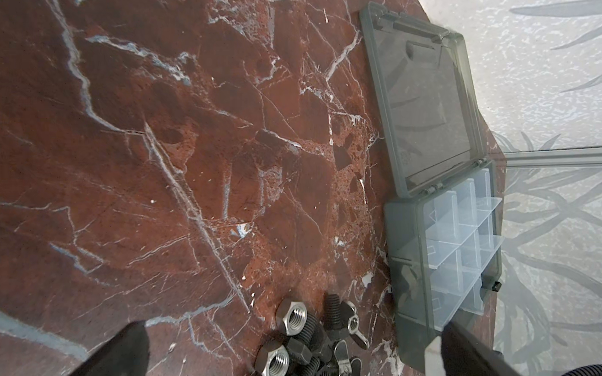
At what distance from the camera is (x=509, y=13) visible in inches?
17.23

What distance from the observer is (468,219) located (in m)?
0.392

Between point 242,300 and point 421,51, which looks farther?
point 421,51

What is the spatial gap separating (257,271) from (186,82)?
0.441 feet

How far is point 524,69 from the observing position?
1.734ft

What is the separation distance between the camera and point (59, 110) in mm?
140

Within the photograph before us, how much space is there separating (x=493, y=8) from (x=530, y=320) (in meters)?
0.649

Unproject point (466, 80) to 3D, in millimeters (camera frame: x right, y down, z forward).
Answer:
(297, -181, 514)

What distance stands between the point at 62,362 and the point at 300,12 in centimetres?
27.3

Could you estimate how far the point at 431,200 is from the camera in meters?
0.323

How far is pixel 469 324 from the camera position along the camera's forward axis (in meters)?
0.421

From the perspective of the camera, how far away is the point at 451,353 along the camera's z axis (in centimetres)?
9.2

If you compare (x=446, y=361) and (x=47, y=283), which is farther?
(x=47, y=283)

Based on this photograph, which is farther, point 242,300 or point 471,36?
point 471,36

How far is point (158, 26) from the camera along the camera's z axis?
169 millimetres

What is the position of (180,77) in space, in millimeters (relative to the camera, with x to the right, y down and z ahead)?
(-76, -66, 179)

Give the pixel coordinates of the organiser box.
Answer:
(429,131)

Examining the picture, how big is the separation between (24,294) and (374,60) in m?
0.322
